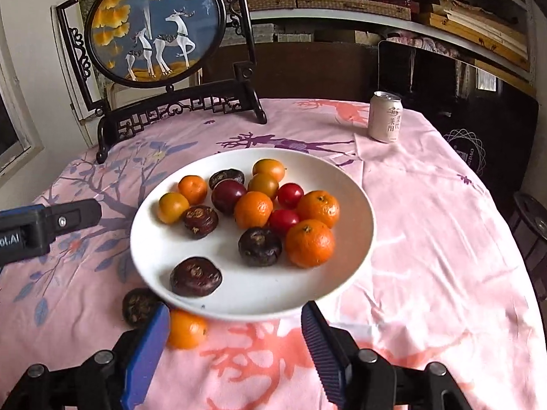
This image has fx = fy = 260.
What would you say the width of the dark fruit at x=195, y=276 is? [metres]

Maybe 0.045 metres.

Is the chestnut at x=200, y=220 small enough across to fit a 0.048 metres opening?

yep

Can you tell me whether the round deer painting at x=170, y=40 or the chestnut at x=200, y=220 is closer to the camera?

That would be the chestnut.

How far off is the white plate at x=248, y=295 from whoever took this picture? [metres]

Looks like 0.220 metres.

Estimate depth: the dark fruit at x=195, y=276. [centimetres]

I'd say 21.3 centimetres.

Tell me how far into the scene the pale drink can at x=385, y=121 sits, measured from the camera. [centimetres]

Somewhere near 36.9 centimetres.

